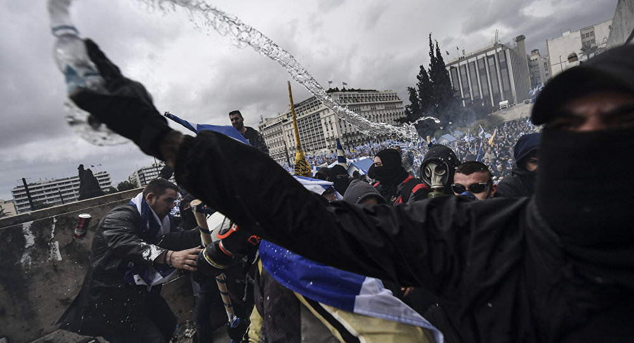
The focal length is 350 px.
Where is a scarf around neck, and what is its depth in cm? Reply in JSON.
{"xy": [151, 251], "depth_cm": 195.3}
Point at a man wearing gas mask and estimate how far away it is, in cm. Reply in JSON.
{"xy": [439, 169], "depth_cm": 220.5}
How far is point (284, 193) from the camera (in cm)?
89.7
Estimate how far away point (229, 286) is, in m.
2.214
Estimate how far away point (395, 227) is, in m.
0.924
